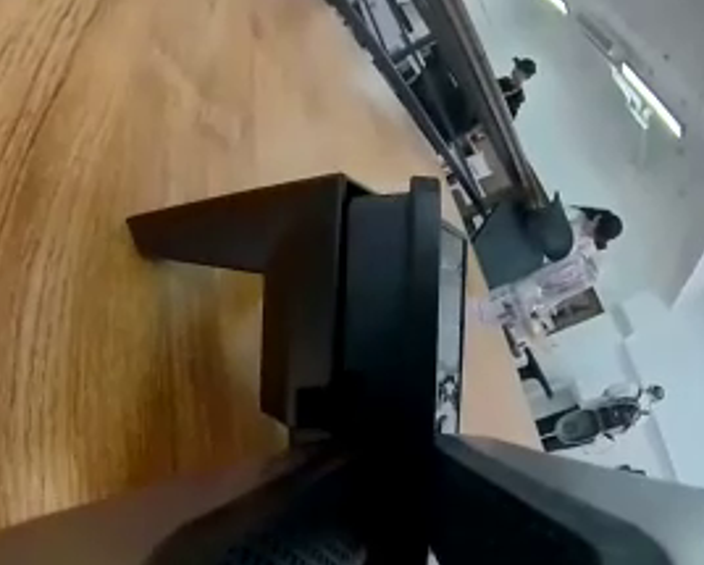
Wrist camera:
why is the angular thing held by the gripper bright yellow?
it's not yellow, it's black
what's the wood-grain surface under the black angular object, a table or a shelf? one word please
table
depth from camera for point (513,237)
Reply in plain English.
Estimated at 1.344m.
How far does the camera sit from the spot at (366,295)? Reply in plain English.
About 0.099m.
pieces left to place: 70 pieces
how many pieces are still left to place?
there are 70 pieces left to place.
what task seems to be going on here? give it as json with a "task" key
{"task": "handling a black angular object with a gripper over a wooden surface"}
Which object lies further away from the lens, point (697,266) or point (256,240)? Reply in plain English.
Farther: point (697,266)
